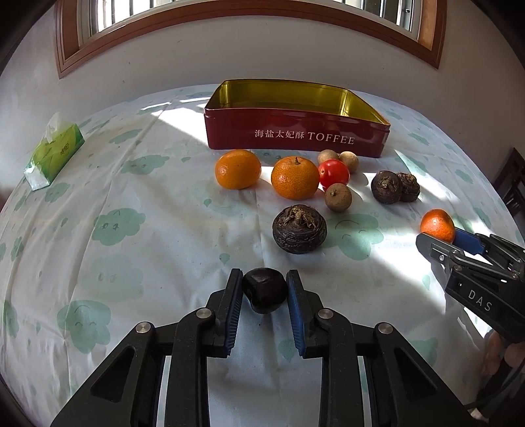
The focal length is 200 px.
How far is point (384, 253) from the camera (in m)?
0.14
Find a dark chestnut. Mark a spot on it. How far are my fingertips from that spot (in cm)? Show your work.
Where the fingertips would meet: at (263, 274), depth ≈ 13.1 cm
Dark chestnut: at (264, 289), depth ≈ 10.4 cm
Forward = object depth − fingertip depth = 10.4 − 13.1 = -2.7 cm
Right of the fingertips ≈ 0.1 cm
Down from the fingertips ≈ 0.1 cm
Straight-line distance = √(forward² + right² + down²) = √((-2.7)² + 0.1² + 0.1²) = 2.7 cm
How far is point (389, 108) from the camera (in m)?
0.42
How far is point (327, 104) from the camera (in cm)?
33.1
